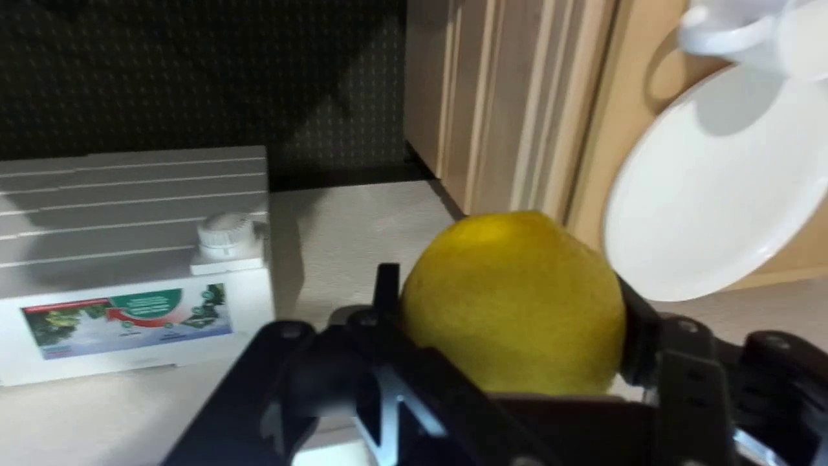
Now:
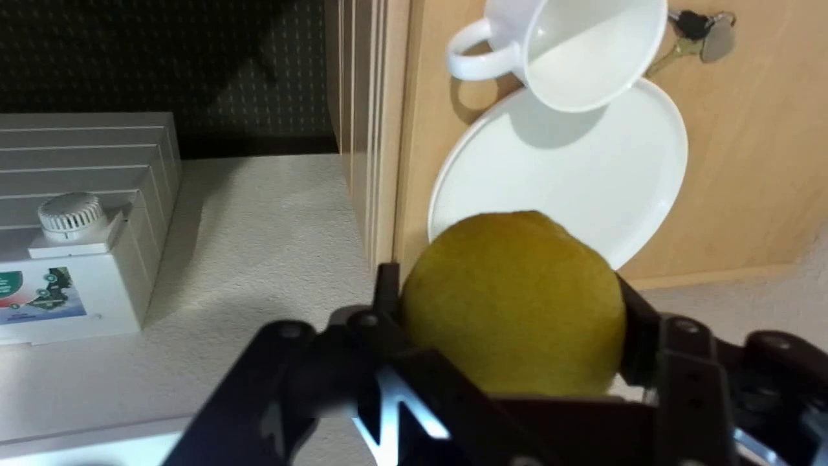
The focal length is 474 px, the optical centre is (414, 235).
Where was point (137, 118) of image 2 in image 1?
[234, 151]
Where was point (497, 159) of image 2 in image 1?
[677, 148]
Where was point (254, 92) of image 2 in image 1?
[330, 127]
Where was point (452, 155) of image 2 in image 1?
[642, 143]
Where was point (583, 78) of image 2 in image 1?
[807, 52]
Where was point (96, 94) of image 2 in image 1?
[183, 134]
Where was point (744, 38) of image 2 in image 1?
out of view
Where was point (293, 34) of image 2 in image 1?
[369, 70]
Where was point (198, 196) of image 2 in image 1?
[292, 225]
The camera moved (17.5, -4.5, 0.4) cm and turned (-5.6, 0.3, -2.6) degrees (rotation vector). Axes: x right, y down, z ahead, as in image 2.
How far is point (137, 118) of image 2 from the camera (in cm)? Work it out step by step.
In image 1: (234, 151)
Lens distortion: small
Without the rotation = (234, 151) rotated by (5.6, -0.3, 2.6) degrees = (232, 94)
Shift in x = 232 − 137 = 95 px
Pixels from centre = 232 − 414 = -182 px
Depth = (focal length × move right − pixels from centre × move ahead) ÷ shift = (474 × 17.5 − (-182) × 0.4) ÷ 95 = (8295 − (-72.8)) ÷ 95 = 8367.8 ÷ 95 = 88.1 cm
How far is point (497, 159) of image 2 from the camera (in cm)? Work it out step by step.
In image 1: (677, 148)
Lens distortion: small
Without the rotation = (677, 148) rotated by (5.6, -0.3, 2.6) degrees = (684, 112)
Shift in x = 684 − 497 = 187 px
Pixels from centre = 684 − 414 = 270 px
Depth = (focal length × move right − pixels from centre × move ahead) ÷ shift = (474 × 17.5 − 270 × 0.4) ÷ 187 = (8295 − 108) ÷ 187 = 8187 ÷ 187 = 43.8 cm
